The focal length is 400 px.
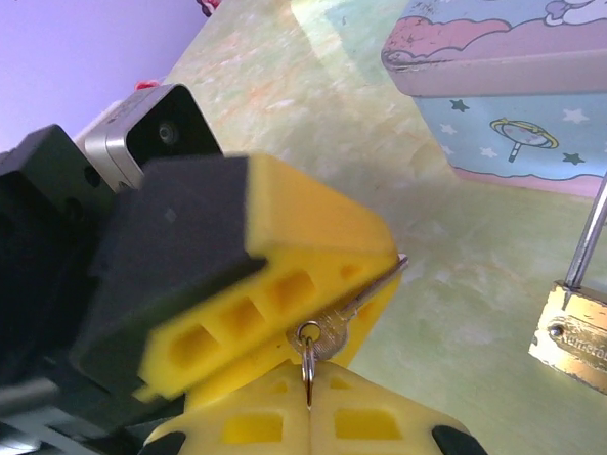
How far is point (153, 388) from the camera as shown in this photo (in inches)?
3.17

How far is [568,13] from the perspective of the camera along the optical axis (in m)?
0.11

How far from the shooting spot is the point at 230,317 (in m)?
0.08

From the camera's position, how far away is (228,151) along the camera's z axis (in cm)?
33.8

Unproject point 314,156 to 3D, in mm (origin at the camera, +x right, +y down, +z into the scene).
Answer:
(7, -47, 265)

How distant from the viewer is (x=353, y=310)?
94 millimetres

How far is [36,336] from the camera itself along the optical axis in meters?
0.08

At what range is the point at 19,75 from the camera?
1.650ft

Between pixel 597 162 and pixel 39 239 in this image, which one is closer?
pixel 39 239

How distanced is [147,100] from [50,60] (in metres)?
0.50

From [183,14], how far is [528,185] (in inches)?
24.32

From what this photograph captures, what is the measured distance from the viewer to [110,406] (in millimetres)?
78

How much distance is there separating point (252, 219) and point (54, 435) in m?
0.06

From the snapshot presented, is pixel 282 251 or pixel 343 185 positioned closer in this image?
pixel 282 251

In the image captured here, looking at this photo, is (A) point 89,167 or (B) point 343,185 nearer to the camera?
(A) point 89,167

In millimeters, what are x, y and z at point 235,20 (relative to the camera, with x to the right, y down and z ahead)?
(-83, -255, 490)

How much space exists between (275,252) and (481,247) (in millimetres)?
123
